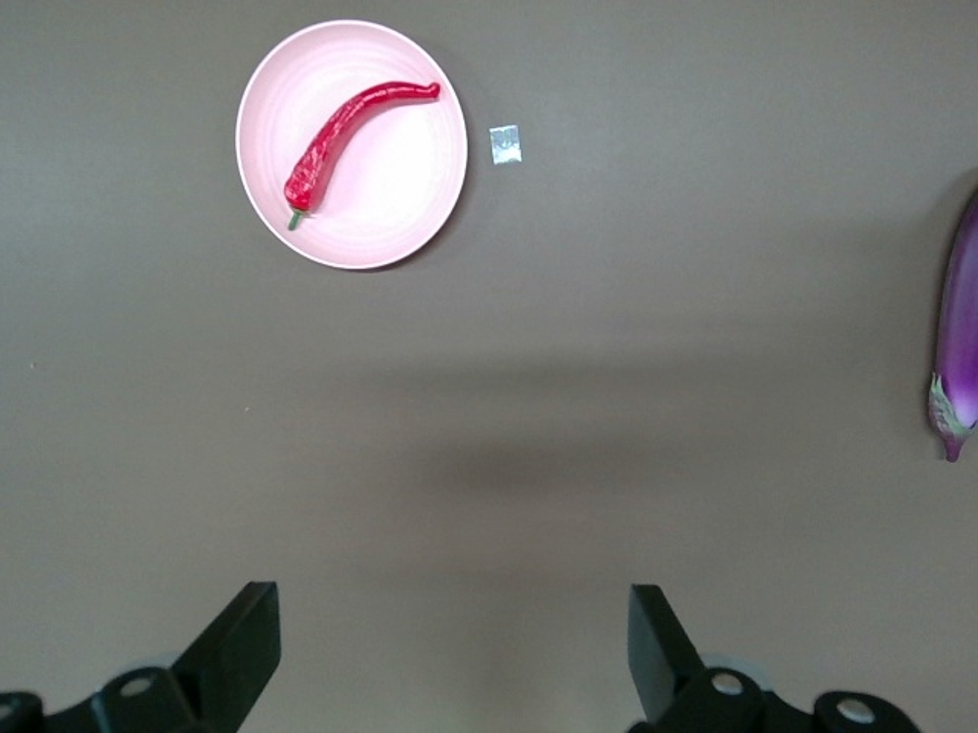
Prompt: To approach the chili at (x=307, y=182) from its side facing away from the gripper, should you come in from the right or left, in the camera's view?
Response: Left.

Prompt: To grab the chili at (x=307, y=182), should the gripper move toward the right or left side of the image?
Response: Left.

